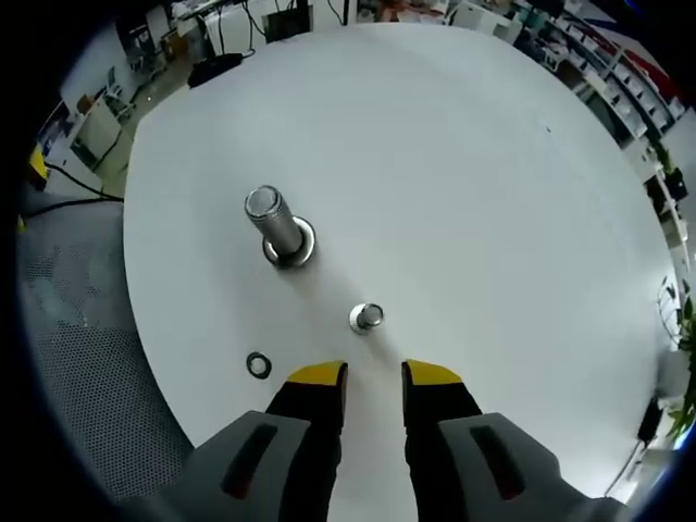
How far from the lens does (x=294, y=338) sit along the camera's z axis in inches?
5.49

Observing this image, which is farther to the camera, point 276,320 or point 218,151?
point 218,151

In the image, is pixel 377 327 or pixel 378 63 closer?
pixel 377 327

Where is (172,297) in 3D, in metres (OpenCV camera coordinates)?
(-0.160, 0.030, 0.138)

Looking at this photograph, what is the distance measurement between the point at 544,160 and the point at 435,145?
169mm

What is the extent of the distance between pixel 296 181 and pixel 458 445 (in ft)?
0.63

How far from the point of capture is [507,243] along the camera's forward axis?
0.561 ft

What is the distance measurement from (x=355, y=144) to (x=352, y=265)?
0.373 ft

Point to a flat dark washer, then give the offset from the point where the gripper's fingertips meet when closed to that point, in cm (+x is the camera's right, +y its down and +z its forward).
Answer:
(258, 364), offset (-8.4, 1.4, 0.4)

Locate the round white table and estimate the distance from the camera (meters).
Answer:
(458,164), 0.191 meters

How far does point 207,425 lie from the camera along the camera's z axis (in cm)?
11.1

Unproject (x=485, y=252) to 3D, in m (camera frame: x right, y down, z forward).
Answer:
(0.095, -0.007, 0.166)

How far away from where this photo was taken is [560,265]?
0.558 feet

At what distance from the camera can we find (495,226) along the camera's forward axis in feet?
0.57

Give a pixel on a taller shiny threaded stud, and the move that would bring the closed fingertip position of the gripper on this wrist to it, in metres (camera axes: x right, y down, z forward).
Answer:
(278, 226), offset (-0.054, -0.072, -0.021)

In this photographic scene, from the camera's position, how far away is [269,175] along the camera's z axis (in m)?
0.17

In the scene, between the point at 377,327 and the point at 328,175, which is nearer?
the point at 377,327

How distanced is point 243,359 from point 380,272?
0.11 m

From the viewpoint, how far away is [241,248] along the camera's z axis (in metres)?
0.15

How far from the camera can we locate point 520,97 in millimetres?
268

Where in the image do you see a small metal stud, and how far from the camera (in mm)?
(365, 318), 142 mm
